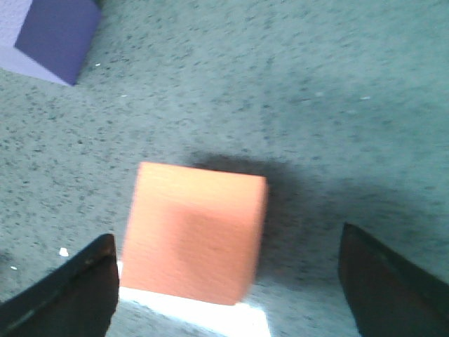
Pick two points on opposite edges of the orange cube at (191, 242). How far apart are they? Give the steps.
Real size: about 5.7 cm
Endpoints: (183, 297), (204, 170)
Size in the image = sqrt((204 - 183)^2 + (297 - 170)^2) = 129 px
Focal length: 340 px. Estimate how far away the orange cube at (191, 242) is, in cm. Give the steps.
Depth = focal length * real size / size in the image = 340 * 5.7 / 129 = 15.0 cm
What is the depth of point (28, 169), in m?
0.241
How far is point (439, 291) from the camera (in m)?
0.074
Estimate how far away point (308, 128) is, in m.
0.219
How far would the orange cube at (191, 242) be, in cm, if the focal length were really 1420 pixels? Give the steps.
Depth = focal length * real size / size in the image = 1420 * 5.7 / 129 = 62.7 cm
